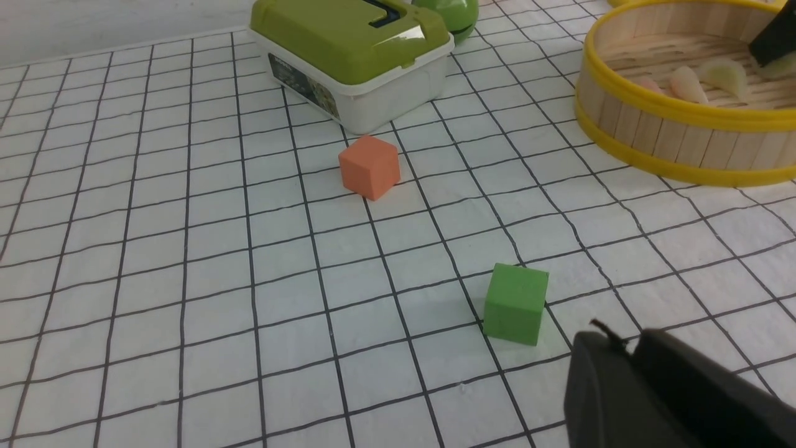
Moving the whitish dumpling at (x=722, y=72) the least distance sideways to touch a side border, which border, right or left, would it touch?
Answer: right
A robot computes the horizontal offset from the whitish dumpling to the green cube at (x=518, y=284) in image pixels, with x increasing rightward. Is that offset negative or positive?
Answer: negative
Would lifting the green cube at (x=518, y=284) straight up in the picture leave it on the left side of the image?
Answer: no
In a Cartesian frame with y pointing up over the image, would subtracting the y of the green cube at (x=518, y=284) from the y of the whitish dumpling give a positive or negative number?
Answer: positive
